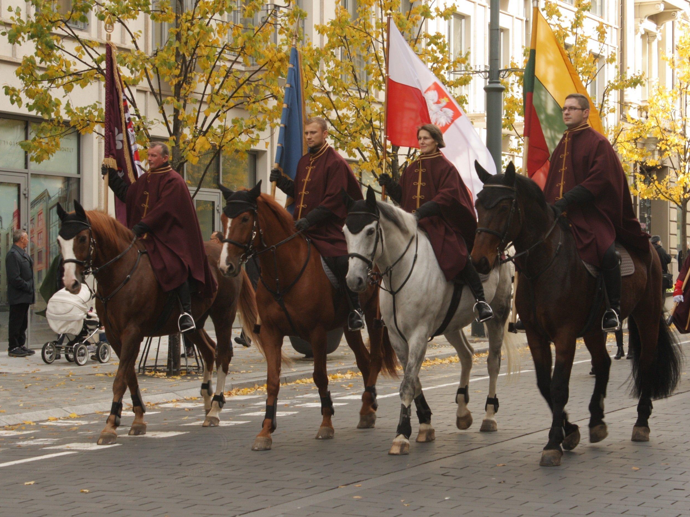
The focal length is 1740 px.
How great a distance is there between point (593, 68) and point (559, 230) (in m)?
29.8

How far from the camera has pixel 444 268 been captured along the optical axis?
15.0 meters

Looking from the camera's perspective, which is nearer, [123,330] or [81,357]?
[123,330]

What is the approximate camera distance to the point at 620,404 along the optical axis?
18961 millimetres

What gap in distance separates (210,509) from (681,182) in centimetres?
5101

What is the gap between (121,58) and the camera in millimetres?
24579

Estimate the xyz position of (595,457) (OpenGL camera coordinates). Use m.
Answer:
(1.98, -1.58, -13.76)

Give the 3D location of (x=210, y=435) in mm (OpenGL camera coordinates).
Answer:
(-1256, -1660, -16291)

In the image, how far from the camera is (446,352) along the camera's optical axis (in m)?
31.4

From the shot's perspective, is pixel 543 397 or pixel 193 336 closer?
pixel 543 397

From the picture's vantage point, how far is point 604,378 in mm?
15211

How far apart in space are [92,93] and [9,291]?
215 inches

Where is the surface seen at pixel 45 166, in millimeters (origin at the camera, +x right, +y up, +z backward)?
(-5491, 1699, -31957)

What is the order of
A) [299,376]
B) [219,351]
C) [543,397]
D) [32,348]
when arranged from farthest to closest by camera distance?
[32,348], [299,376], [219,351], [543,397]

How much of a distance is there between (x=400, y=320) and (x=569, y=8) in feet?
145

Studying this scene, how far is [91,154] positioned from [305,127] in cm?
1689

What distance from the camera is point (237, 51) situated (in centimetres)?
2628

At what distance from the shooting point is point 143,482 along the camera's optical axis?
12415 mm

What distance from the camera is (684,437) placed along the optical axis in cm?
1513

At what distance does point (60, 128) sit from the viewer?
86.5ft

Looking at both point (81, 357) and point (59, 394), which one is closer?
point (59, 394)

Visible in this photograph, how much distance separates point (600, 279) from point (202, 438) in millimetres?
4115

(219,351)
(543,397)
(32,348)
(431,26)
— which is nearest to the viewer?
(543,397)
